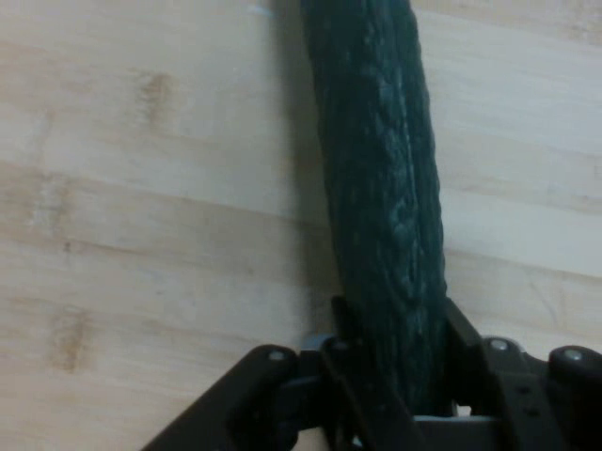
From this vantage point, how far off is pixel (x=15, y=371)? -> I'd estimate 8.0 inches.
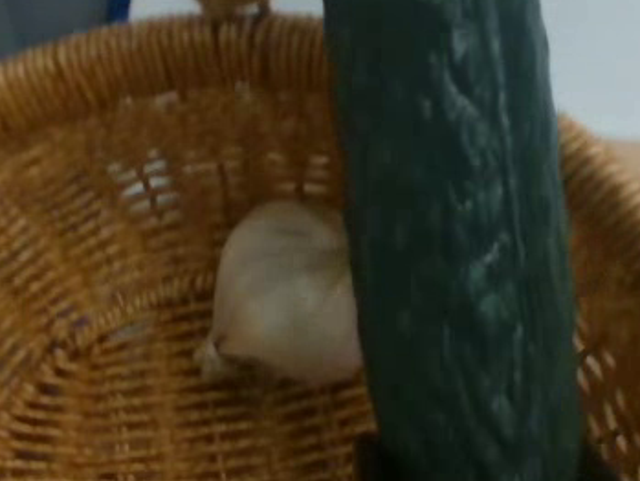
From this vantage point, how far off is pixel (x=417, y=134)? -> I'd estimate 5.7 inches.
